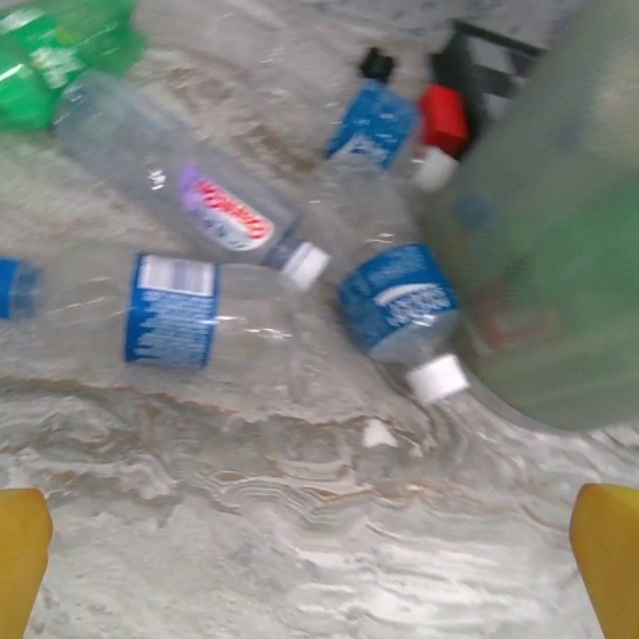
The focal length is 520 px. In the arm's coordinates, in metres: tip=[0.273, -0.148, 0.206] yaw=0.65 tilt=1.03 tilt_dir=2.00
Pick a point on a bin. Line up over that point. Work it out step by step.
Bin: at (587, 240)
Going straight down, the gripper lands at: (169, 588)
Gap right in the image ≈ 0.155 m
Gap up in the image ≈ 0.141 m
Image right, in the arm's axes = (cos(yaw), sin(yaw)) = (cos(0.65), sin(0.65)) = (0.796, 0.605)
Image up, in the arm's axes = (-sin(yaw), cos(yaw)) = (-0.605, 0.796)
Move = gap right × image right + gap up × image up = 0.155 × (0.796, 0.605) + 0.141 × (-0.605, 0.796) = (0.038, 0.206) m
Goal = tip + move = (0.273, -0.148) + (0.038, 0.206) = (0.311, 0.058) m
Length of the move = √(0.038² + 0.206²) = 0.209 m
Lined up before moving (within 0.02 m)? 0.209 ≥ 0.02, so no
